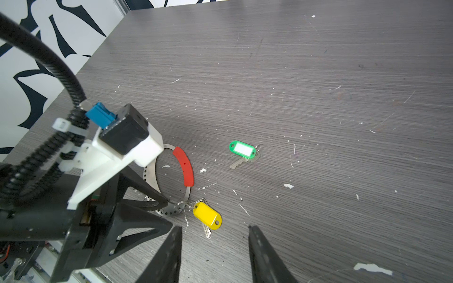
[request] Keeping the red strip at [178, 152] where it is, which way must the green tag at [246, 150] be moved to reach it, right or left? Return JSON.
[reply] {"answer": "left"}
[request] Is the yellow tag at [205, 213] located up or down from the red strip, as seen in the picture? Return JSON.
[reply] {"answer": "down"}
[request] Tell me: right or left, which direction moves the gripper away from the yellow tag at [205, 213]? Return JSON.
[reply] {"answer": "right"}
[request] Would a 400 millimetres advance of the gripper push its fingertips past the spot where they're even with the red strip? Return JSON.
[reply] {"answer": true}
